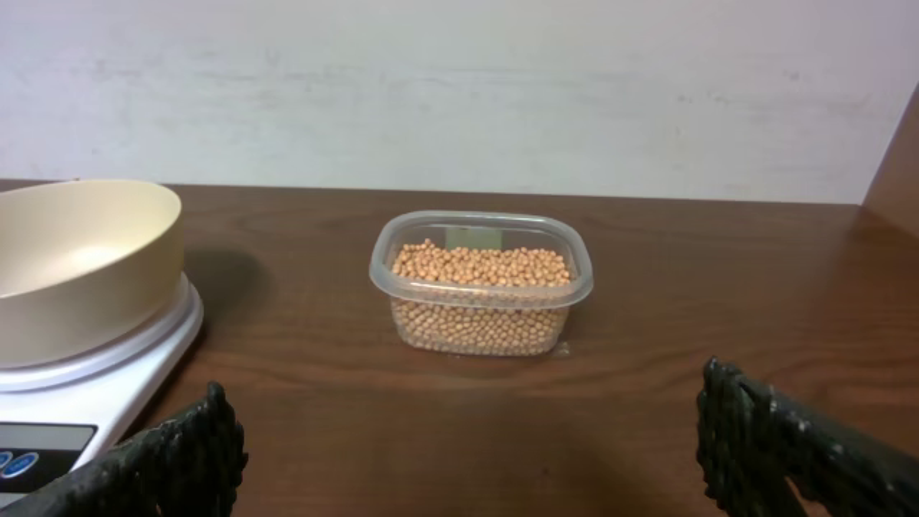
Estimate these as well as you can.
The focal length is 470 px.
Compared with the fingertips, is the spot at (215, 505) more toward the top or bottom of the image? The spot at (215, 505) is closer to the bottom edge than the fingertips.
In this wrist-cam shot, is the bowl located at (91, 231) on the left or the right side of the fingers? Easy: left.
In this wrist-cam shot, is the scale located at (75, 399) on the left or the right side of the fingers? Easy: left.
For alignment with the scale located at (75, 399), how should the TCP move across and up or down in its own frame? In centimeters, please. Shift 23.2cm left and 12.5cm down.
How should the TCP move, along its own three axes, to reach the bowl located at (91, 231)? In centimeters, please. It's 29.3cm left, 6.4cm down and 26.9cm forward in the gripper's frame.
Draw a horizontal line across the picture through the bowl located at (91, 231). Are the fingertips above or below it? In the picture, the fingertips are below the bowl located at (91, 231).
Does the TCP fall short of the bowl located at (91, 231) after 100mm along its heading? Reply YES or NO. YES
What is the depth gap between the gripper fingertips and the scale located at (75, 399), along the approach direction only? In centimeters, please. Approx. 14.5cm.
